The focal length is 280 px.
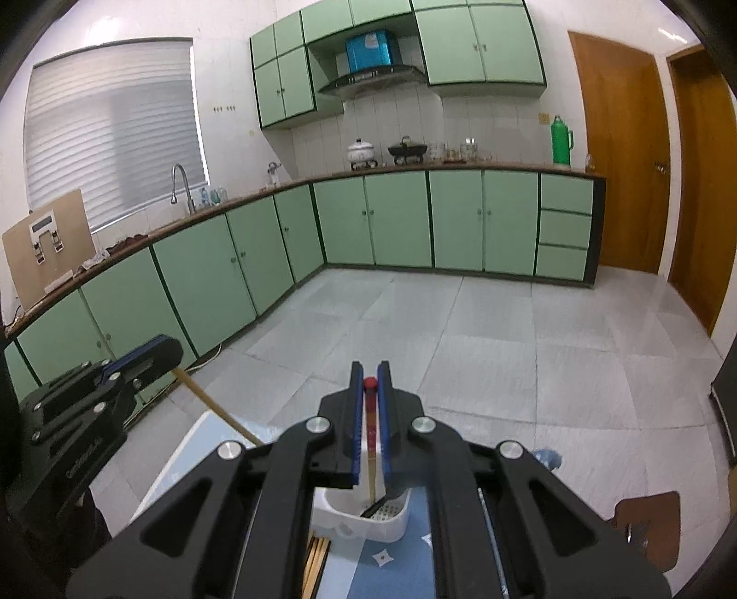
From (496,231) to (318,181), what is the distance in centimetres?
137.4

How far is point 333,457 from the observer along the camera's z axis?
0.067 meters

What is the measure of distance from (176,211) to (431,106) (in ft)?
6.908

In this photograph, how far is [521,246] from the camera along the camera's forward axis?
1.638m

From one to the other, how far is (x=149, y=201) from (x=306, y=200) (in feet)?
4.019

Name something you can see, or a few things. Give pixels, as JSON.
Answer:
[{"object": "red-tipped chopstick", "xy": [369, 425]}]

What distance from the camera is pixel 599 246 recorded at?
4.453ft

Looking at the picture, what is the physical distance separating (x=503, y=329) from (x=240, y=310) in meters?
1.509

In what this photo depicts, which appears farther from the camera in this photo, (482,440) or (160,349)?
(482,440)

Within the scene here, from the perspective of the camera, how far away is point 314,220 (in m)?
2.212

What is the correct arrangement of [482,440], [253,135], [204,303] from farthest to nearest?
[253,135] → [204,303] → [482,440]

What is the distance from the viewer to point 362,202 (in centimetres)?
199.3

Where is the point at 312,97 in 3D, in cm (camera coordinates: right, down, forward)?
(-45.7, -161.7, 178.6)

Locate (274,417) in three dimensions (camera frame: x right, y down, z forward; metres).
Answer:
(-0.395, 0.482, 1.061)

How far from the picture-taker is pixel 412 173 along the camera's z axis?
5.655 ft

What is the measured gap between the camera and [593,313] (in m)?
1.305

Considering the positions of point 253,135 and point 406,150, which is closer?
point 406,150

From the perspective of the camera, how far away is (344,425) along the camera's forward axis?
80 millimetres
